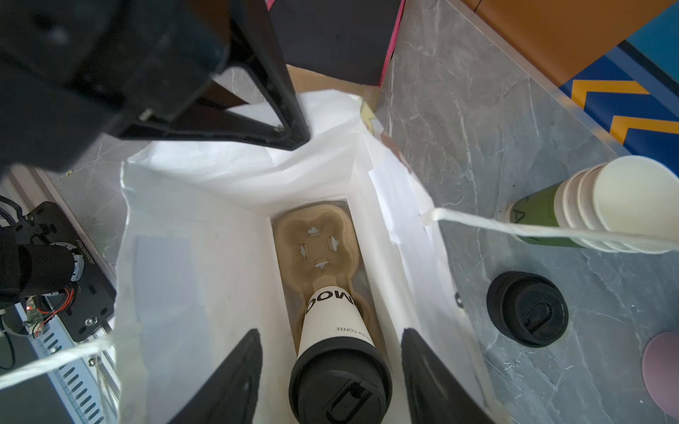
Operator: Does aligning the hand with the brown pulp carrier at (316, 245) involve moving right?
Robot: no
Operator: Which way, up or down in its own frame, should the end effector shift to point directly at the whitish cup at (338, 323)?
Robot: You'd move down.
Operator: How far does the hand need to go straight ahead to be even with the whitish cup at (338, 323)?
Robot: Close to 4 in.
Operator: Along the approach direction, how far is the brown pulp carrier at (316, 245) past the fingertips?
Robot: I'd say 9 in.
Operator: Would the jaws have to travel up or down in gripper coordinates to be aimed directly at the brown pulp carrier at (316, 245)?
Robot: The gripper should go down.
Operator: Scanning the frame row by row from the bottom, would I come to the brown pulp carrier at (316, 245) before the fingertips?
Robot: No.
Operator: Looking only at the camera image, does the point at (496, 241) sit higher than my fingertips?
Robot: Yes.
